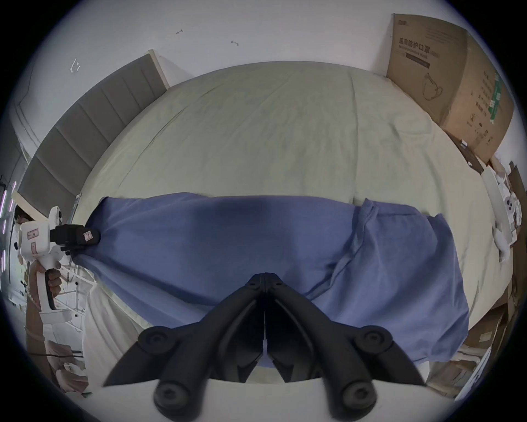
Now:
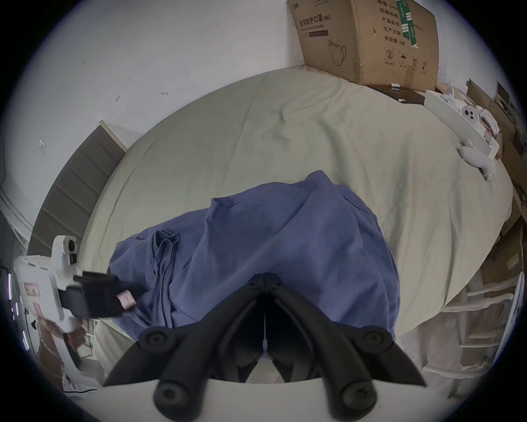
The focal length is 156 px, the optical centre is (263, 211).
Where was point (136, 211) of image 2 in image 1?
[193, 159]
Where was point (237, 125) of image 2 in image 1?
[347, 113]
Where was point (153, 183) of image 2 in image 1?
[227, 131]
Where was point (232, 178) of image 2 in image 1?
[363, 177]
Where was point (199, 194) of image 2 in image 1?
[320, 176]
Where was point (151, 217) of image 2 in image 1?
[229, 177]
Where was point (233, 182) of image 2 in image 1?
[365, 182]
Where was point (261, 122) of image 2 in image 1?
[375, 125]
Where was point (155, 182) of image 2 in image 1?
[230, 131]
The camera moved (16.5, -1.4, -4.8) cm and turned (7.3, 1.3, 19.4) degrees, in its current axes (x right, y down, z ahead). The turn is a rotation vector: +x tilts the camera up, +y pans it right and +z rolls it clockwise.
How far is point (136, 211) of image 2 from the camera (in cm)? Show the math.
Match in image 1: (193, 159)
Lens distortion: too large to triangulate
Depth by eye ≈ 30.1 cm
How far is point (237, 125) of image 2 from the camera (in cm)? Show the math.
Match in image 1: (347, 113)
Lens distortion: too large to triangulate
Depth by eye ≈ 34.2 cm
